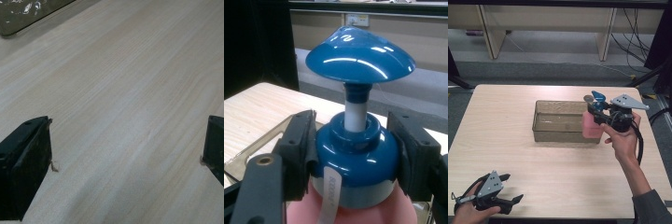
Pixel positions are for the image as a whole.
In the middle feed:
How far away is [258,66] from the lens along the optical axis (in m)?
1.429

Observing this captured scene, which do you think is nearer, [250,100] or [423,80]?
[250,100]

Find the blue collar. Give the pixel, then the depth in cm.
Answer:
(353, 156), 7.7 cm

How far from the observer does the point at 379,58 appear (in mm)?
63

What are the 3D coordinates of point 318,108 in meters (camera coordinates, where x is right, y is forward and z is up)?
(-0.046, 0.529, 0.009)

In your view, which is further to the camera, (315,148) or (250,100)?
(250,100)

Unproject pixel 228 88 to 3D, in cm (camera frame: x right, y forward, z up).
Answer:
(-66.9, 123.3, 14.8)

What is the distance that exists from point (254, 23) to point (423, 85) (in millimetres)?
1538

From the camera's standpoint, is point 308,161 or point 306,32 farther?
point 306,32

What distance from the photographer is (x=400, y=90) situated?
1.877 metres

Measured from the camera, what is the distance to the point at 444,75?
208.8cm

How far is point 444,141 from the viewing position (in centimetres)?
41.4

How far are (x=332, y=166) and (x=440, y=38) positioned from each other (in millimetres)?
1499

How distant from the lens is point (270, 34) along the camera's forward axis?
1383 mm

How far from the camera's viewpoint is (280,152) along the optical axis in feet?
0.232

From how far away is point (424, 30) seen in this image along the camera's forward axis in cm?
134.0

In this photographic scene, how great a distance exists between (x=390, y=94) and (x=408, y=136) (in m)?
1.824

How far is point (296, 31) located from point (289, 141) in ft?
6.450
